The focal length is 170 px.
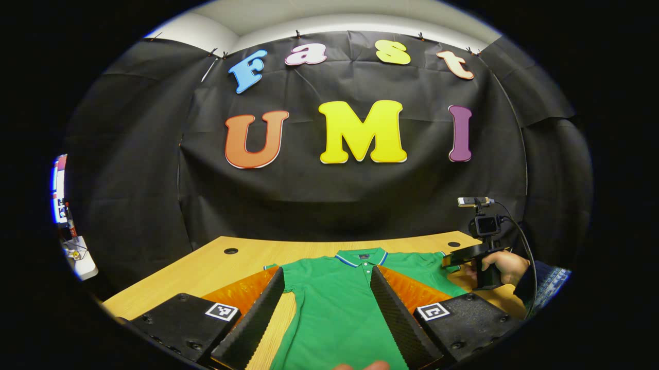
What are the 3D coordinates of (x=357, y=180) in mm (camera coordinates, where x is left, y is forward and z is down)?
(-102, 578, -29)

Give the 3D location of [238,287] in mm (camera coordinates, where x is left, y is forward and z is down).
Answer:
(61, 80, 77)

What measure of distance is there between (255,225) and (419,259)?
0.647 m

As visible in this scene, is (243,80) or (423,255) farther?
(243,80)

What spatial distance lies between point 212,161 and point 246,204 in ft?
0.941

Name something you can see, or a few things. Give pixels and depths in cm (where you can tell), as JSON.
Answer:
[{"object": "black cloth wall", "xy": [329, 195], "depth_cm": 59.7}, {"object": "blue patterned cuff", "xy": [551, 282]}, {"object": "wooden table", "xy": [217, 262], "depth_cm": 38.3}, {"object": "green polo shirt", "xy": [334, 302], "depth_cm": 26.5}]

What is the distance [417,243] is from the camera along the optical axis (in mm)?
501

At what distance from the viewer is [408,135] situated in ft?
1.740

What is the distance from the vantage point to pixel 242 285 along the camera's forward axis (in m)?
0.083

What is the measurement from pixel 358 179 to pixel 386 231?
264 millimetres

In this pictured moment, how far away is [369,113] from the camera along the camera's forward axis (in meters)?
0.538

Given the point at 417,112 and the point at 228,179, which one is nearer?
the point at 417,112

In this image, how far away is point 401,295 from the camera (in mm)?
81

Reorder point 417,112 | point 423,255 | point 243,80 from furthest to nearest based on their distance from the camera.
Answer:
1. point 243,80
2. point 417,112
3. point 423,255

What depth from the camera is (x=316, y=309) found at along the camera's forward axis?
0.245 metres

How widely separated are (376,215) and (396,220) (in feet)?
0.284

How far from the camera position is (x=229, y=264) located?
38.6cm

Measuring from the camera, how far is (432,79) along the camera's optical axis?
465mm
